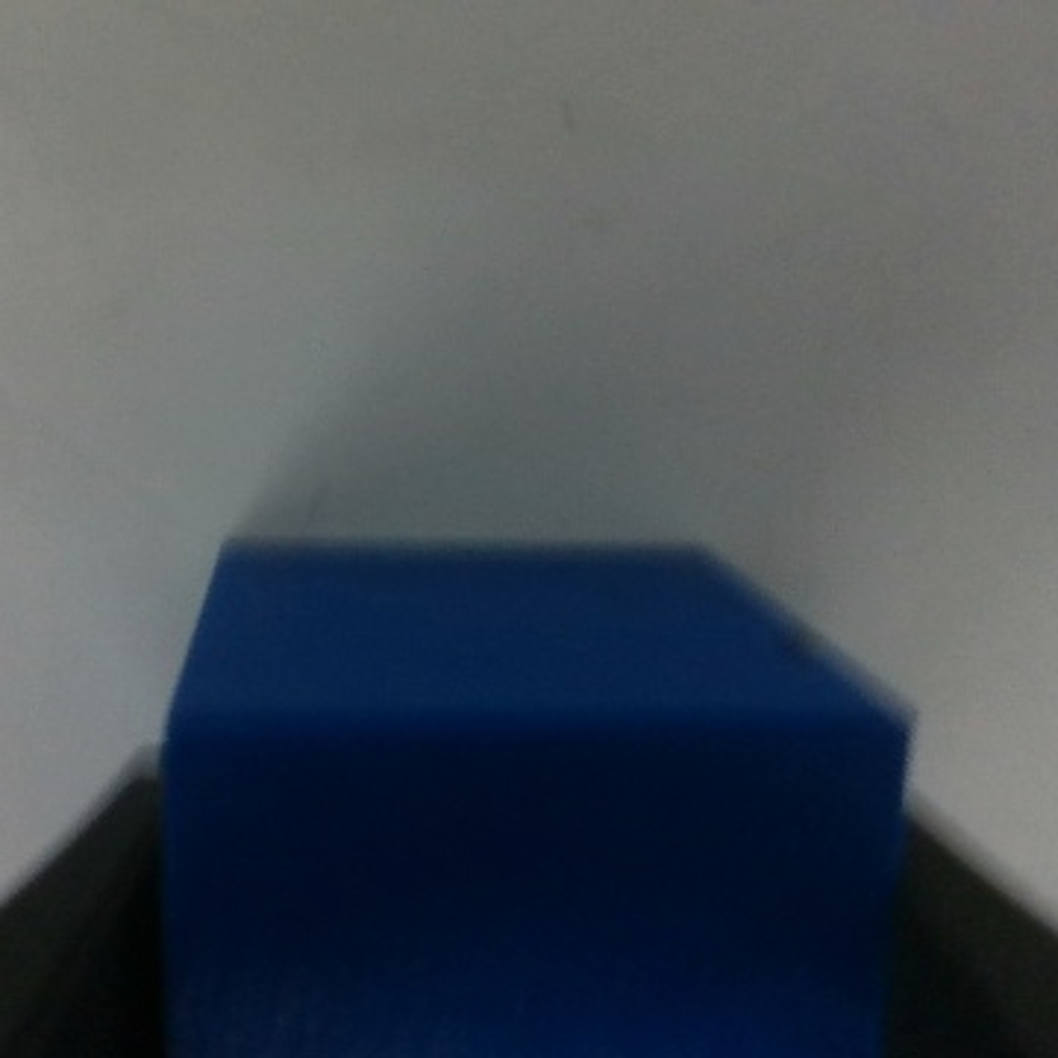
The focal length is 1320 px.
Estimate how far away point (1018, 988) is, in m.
0.081
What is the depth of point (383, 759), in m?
0.093
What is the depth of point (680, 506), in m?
0.144
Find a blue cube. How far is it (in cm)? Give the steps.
Position in the image: (536, 774)
Edges: (166, 800), (900, 800)
Apparent span = 900 − 166 = 734 px
True span ≈ 5.4 cm
Distance from the camera = focal length × true span ÷ apparent span = 1320 × 5.4 ÷ 734 = 9.7 cm
